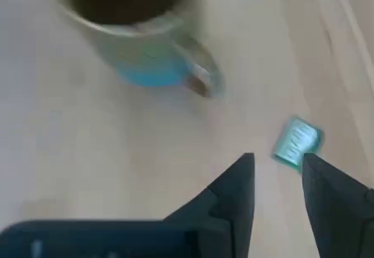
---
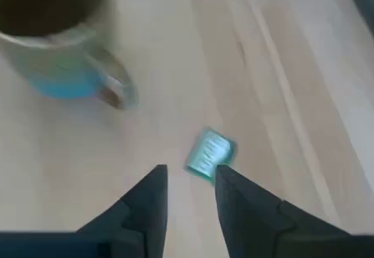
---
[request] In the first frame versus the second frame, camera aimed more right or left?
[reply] left
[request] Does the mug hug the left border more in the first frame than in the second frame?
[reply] no
